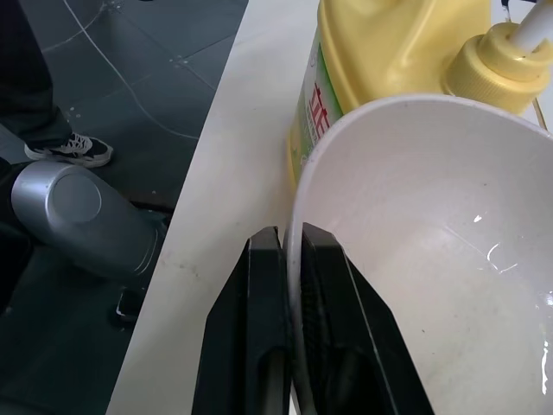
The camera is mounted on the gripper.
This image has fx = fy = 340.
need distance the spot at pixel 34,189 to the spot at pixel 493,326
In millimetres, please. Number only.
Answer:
391
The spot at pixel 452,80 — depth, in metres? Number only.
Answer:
0.123
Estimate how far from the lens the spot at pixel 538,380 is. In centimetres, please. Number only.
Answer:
12.7
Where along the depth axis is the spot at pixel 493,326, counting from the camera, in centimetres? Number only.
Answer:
13.5
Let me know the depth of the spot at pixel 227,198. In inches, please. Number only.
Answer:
10.6
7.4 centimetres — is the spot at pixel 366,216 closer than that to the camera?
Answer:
Nope.
